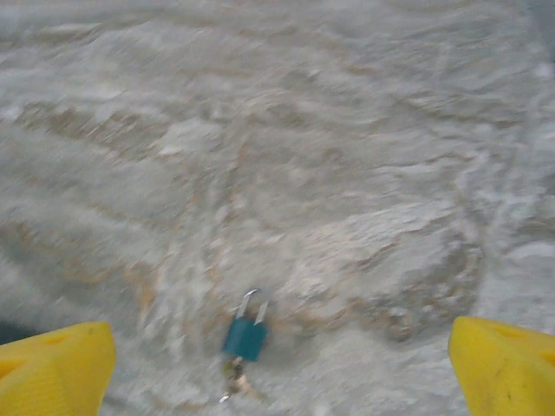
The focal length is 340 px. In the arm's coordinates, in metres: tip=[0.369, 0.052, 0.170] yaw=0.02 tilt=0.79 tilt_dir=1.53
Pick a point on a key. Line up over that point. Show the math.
Key: pixel (234, 381)
Going straight down, the gripper lands at: (269, 329)
Offset right in the picture ≈ -0.023 m
Offset up in the picture ≈ -0.033 m
Picture right, in the arm's axes = (cos(yaw), sin(yaw)) = (cos(0.02), sin(0.02)) = (1.000, 0.020)
Picture up, in the arm's axes = (-sin(yaw), cos(yaw)) = (-0.020, 1.000)
Move = offset right × picture right + offset up × picture up = -0.023 × (1.000, 0.020) + (-0.033) × (-0.020, 1.000) = (-0.022, -0.033) m
Goal = tip + move = (0.369, 0.052) + (-0.022, -0.033) = (0.347, 0.019) m
Length of the move = √((-0.022)² + (-0.033)²) = 0.040 m
Already lined up (within 0.02 m)? 0.040 ≥ 0.02, so no
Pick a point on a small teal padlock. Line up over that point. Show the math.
Small teal padlock: pixel (245, 336)
Going straight down, the gripper lands at: (269, 329)
Offset right in the picture ≈ -0.016 m
Offset up in the picture ≈ -0.004 m
Picture right, in the arm's axes = (cos(yaw), sin(yaw)) = (cos(0.02), sin(0.02)) = (1.000, 0.020)
Picture up, in the arm's axes = (-sin(yaw), cos(yaw)) = (-0.020, 1.000)
Move = offset right × picture right + offset up × picture up = -0.016 × (1.000, 0.020) + (-0.004) × (-0.020, 1.000) = (-0.016, -0.004) m
Goal = tip + move = (0.369, 0.052) + (-0.016, -0.004) = (0.353, 0.048) m
Length of the move = √((-0.016)² + (-0.004)²) = 0.016 m
Already lined up (within 0.02 m)? 0.016 < 0.02, so yes
